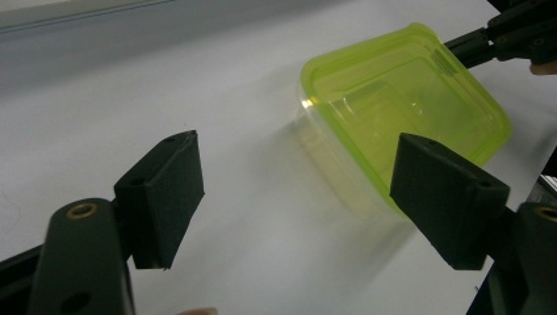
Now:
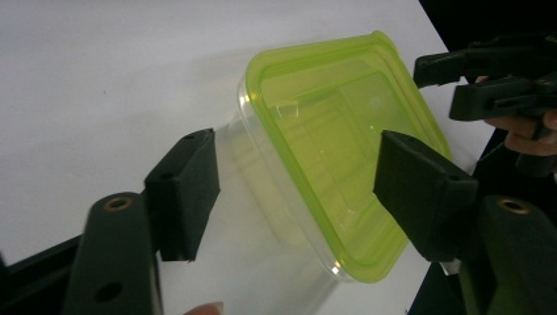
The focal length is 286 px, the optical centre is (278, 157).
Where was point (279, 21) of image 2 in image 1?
[325, 31]
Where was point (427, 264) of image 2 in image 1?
hidden
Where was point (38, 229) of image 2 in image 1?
hidden
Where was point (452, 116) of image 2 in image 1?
moved
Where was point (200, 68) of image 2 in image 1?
[266, 83]
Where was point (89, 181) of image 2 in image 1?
hidden
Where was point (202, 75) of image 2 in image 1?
[269, 87]
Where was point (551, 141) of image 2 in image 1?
out of view
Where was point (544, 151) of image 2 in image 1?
out of view
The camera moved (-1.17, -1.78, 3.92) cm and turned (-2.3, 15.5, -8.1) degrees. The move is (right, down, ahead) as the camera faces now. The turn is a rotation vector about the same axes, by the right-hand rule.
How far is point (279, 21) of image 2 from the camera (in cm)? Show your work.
Match in image 1: (325, 31)
Lens distortion: small
Without the rotation = (325, 31) rotated by (2.3, -15.5, 8.1) degrees = (266, 22)
Parallax in x = 266 − 279 = -13 px
Pixels from centre = 266 − 278 = -12 px
Depth = (focal length × move right − pixels from centre × move ahead) ÷ parallax = (286 × (-1.17) − (-12) × 3.92) ÷ (-13) = (-334.62 − (-47.04)) ÷ (-13) = -287.58 ÷ (-13) = 22.1 cm
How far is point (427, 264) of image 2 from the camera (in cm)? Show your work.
Match in image 1: hidden, so can't triangulate
Estimated depth ≈ 23.4 cm
